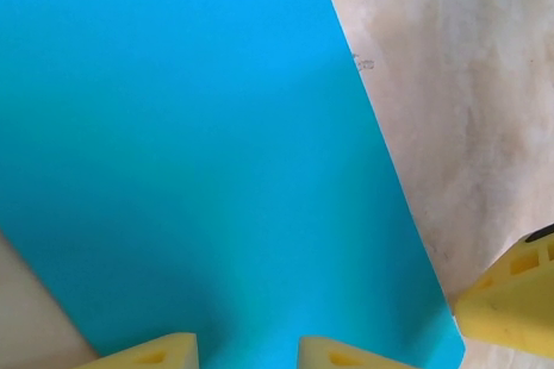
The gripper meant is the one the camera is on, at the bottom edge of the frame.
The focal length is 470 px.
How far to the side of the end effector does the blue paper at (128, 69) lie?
23 mm left
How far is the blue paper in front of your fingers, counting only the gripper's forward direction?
19 mm
